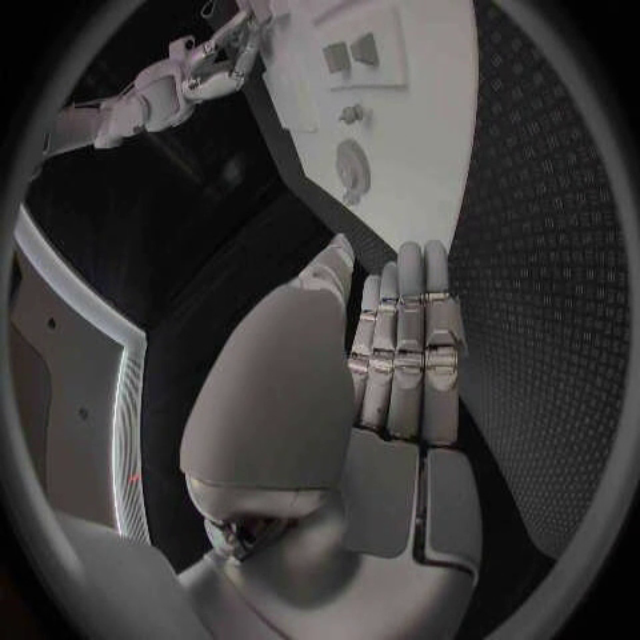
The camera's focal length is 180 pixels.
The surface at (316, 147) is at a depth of 10 in.
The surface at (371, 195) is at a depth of 8 in.
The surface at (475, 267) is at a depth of 5 in.
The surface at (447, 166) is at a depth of 4 in.
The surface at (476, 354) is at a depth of 6 in.
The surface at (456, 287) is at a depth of 6 in.
